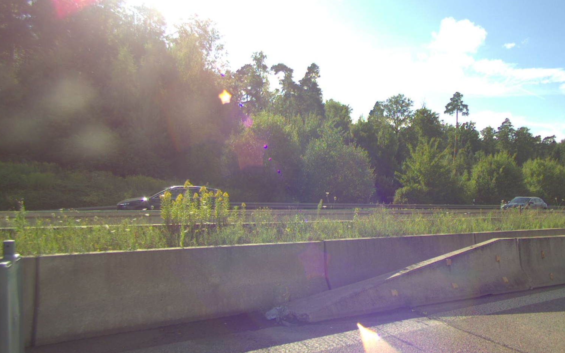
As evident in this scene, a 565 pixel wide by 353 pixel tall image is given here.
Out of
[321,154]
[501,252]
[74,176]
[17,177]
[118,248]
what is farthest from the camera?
[321,154]

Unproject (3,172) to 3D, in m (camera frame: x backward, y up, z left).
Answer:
(-23.67, 0.19, 17.42)

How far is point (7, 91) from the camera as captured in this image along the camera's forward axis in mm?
38031

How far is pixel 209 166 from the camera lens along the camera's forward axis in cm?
3991

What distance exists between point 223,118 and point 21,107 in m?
20.5

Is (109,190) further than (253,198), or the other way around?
(253,198)

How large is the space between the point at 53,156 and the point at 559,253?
38597 millimetres

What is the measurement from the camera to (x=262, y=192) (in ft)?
94.2

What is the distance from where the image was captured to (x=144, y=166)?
35.8 meters

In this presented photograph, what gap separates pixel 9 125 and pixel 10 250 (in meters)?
40.6

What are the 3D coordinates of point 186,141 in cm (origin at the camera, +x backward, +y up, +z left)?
(-4569, 402, 1173)

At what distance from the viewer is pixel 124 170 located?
108ft

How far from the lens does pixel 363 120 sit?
64.7m

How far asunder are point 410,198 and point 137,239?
3489 centimetres

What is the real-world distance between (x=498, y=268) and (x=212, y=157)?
34.9m

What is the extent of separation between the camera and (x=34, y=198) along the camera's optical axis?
22.0 m

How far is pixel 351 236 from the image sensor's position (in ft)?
18.6

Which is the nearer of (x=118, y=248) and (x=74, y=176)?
(x=118, y=248)

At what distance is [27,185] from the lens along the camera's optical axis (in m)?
23.3

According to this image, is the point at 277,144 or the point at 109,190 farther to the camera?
the point at 277,144

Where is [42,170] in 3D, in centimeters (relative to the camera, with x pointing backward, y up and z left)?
(-2617, 36, 1659)

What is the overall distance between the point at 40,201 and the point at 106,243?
68.9 ft

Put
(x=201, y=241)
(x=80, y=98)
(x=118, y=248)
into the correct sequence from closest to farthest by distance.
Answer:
1. (x=118, y=248)
2. (x=201, y=241)
3. (x=80, y=98)
